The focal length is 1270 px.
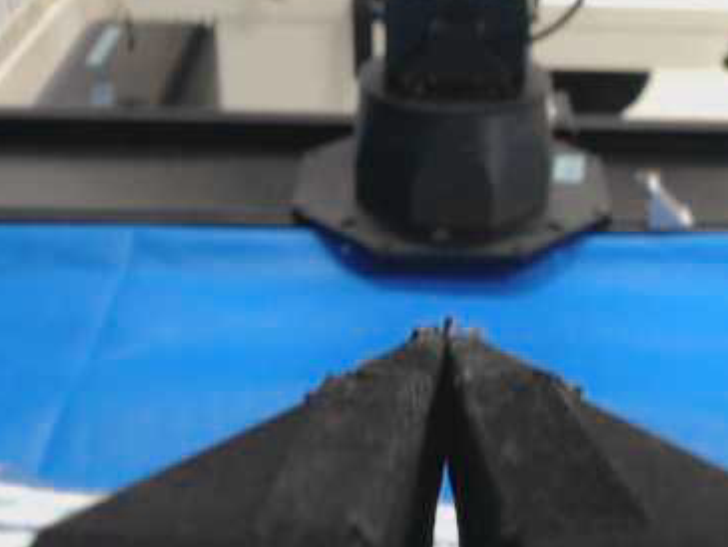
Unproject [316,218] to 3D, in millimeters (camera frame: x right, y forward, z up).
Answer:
(-31, 816, 35)

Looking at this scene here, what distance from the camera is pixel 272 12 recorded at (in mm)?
1476

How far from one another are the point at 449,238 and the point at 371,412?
678 millimetres

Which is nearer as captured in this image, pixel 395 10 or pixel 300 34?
pixel 395 10

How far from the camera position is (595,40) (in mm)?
1385

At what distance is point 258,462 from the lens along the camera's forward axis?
0.096m

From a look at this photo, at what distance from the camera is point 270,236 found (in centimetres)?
82.2

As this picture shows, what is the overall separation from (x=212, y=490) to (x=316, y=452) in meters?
0.012

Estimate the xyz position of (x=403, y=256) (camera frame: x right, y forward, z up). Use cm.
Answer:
(2.4, 77.6, 1.0)

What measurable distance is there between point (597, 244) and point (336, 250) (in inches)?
6.54

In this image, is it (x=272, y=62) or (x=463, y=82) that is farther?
(x=272, y=62)

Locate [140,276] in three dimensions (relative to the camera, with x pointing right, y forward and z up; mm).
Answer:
(-137, 785, -2)

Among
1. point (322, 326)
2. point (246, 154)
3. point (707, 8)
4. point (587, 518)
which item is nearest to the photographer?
point (587, 518)

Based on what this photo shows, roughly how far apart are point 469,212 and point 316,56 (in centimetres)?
75.1

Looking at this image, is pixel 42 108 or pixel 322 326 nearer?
pixel 322 326

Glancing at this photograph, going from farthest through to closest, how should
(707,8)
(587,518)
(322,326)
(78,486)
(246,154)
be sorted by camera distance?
(707,8) > (246,154) > (322,326) > (78,486) > (587,518)

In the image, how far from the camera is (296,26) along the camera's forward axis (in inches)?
58.35

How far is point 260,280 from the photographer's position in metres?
0.777

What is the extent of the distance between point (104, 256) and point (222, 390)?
17.4 centimetres

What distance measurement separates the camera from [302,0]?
1.467m

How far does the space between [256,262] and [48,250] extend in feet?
0.442

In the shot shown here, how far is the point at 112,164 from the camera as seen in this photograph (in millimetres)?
938

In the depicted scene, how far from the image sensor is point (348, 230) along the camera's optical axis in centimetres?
79.9
